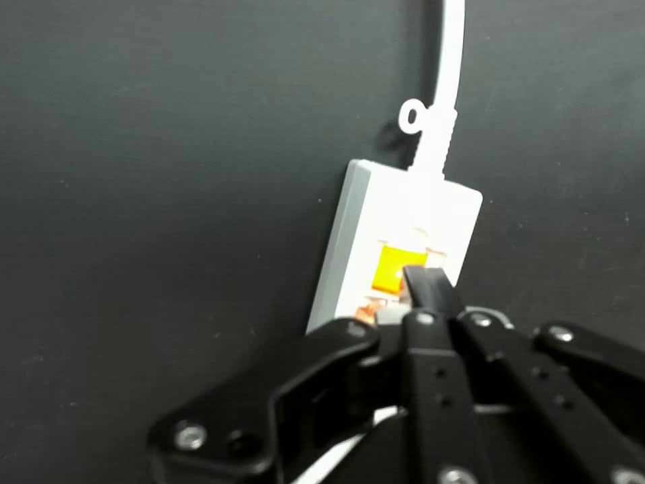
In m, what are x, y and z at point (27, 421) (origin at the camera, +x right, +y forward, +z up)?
(-0.132, 0.224, -0.080)

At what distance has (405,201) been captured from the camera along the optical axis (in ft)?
0.634

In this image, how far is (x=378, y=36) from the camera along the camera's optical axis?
0.696 ft

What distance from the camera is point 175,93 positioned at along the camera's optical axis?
20.2 centimetres

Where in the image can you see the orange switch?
(394, 268)

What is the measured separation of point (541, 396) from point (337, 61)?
0.165m

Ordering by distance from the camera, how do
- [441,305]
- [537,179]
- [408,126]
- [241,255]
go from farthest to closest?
[537,179], [241,255], [408,126], [441,305]

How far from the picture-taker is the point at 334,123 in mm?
218

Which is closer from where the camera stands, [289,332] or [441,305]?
[441,305]

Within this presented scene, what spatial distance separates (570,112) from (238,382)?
21.7 cm

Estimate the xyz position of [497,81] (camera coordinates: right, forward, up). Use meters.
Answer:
(0.082, 0.228, 0.075)

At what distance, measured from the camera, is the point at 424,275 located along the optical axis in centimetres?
15.8

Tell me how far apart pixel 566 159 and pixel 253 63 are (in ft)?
0.526

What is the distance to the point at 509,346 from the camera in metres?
0.111

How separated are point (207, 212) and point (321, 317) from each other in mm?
68

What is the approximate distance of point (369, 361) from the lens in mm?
119

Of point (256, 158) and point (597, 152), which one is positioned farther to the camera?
point (597, 152)

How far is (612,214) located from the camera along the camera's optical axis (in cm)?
25.9
